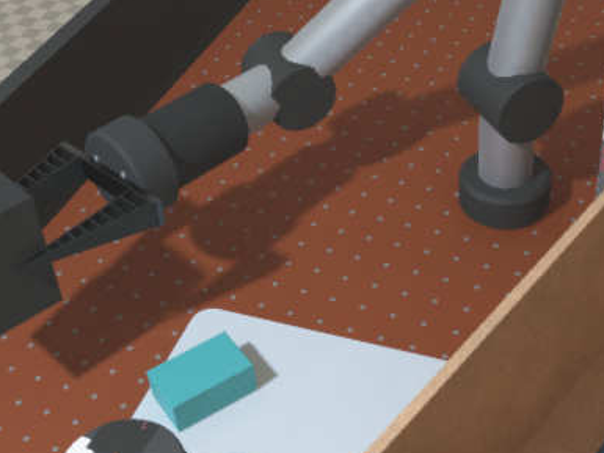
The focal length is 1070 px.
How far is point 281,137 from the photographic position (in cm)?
104.5

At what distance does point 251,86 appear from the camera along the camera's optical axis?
0.858 m

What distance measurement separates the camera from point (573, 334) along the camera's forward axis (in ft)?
2.408

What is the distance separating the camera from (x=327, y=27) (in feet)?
2.773

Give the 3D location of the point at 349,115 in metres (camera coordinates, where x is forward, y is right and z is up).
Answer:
(1.062, 0.047, 0.110)

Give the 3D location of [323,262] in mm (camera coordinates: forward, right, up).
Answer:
(909, 19, -30)

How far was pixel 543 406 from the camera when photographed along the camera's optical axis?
745mm

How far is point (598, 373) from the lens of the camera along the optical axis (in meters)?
0.790

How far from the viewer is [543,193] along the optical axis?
2.965ft

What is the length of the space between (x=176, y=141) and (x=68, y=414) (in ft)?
0.726

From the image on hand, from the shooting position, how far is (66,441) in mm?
791

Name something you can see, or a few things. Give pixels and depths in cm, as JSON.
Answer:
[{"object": "box", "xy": [201, 381], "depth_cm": 78.2}]
